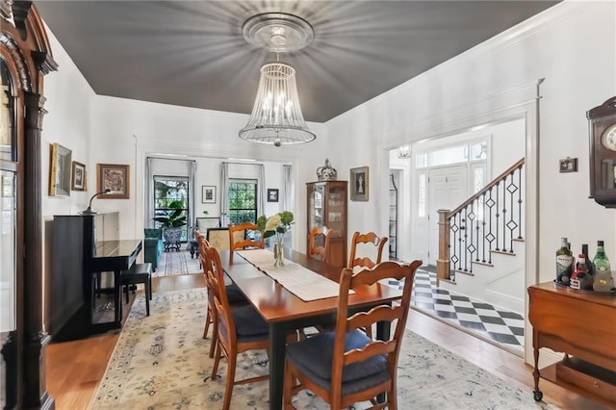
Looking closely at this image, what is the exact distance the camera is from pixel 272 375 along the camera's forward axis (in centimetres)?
156

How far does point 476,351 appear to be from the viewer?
2.68m

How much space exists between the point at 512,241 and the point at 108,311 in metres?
4.91

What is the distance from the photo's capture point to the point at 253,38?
2.55 m

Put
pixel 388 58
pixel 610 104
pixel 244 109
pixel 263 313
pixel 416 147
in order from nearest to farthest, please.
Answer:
pixel 263 313
pixel 610 104
pixel 388 58
pixel 244 109
pixel 416 147

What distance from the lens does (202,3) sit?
216cm

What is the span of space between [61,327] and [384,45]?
392cm

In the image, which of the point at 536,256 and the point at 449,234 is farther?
the point at 449,234

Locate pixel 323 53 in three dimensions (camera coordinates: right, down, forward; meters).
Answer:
(0.15, -1.45, 2.90)

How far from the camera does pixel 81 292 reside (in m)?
2.87

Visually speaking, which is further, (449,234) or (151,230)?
(151,230)

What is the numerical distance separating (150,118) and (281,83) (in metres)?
2.84

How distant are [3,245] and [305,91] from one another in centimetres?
332

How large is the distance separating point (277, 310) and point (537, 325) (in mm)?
1714

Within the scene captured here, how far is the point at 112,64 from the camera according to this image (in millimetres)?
3172

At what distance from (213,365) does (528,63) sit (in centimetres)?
347

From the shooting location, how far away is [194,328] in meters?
3.06

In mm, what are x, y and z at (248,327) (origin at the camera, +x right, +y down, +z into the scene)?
(-382, 792, 1966)

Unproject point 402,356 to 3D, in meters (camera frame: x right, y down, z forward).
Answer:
(0.80, 1.28, 2.58)

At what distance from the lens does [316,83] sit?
12.0 ft

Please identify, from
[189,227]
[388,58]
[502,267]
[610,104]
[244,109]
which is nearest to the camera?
[610,104]

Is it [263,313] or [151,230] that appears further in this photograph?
[151,230]

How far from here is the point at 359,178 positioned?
462cm
